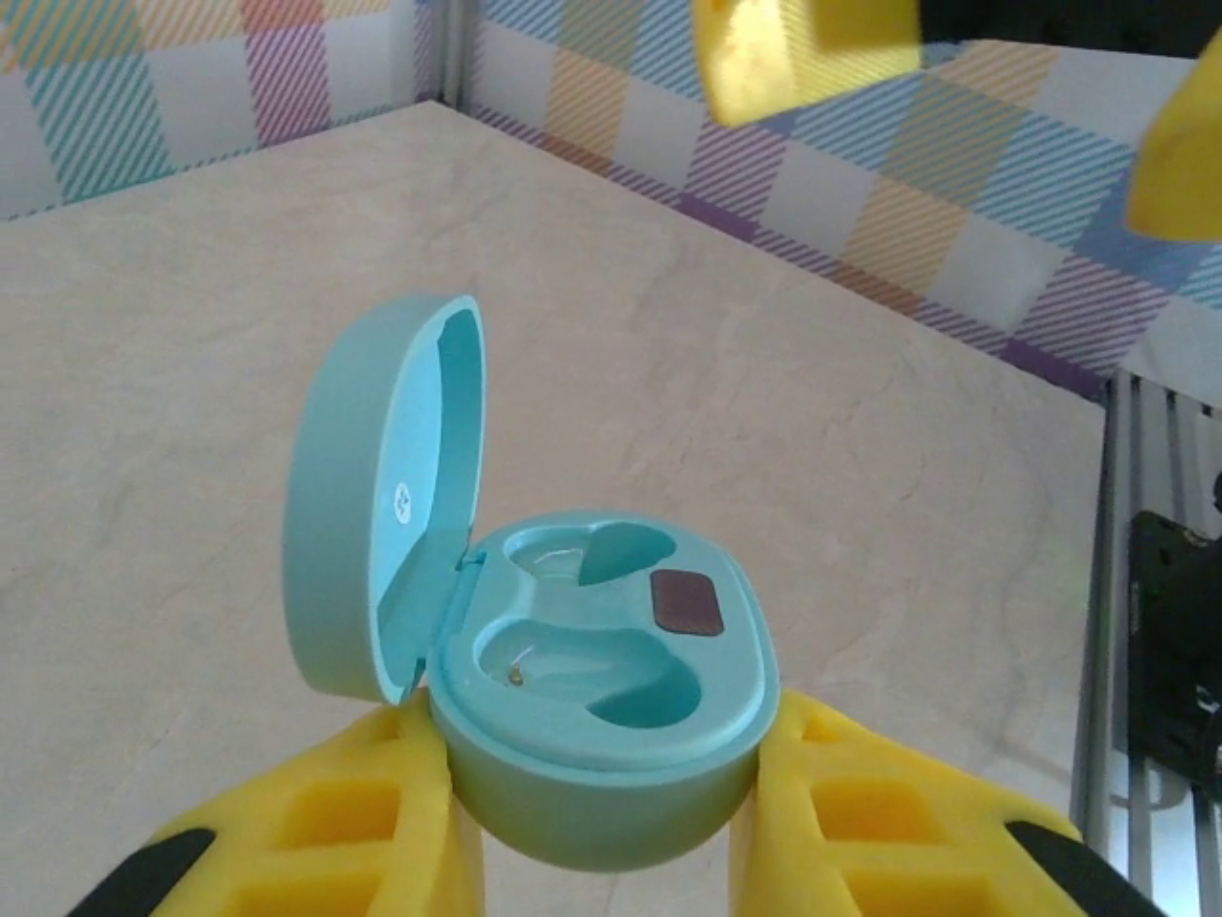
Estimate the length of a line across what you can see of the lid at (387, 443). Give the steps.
Physical span ≈ 4.2 cm
Opposite edges: (360, 696), (404, 298)
Span in pixels = √((404 − 360)² + (696 − 298)²) = 400 px
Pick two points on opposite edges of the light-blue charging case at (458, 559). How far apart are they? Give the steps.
Physical span ≈ 5.6 cm
Opposite edges: (306, 407), (724, 823)
Span in pixels = √((724 − 306)² + (823 − 407)²) = 590 px
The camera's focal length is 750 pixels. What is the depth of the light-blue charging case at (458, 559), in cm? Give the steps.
Depth = focal length × physical span ÷ span in pixels = 750 × 5.6 ÷ 590 = 7.1 cm
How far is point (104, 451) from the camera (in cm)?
37.5
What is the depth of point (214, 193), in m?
0.573
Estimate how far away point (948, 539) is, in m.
0.452
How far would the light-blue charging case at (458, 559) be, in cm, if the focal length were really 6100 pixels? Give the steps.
Depth = focal length × physical span ÷ span in pixels = 6100 × 5.6 ÷ 590 = 57.9 cm
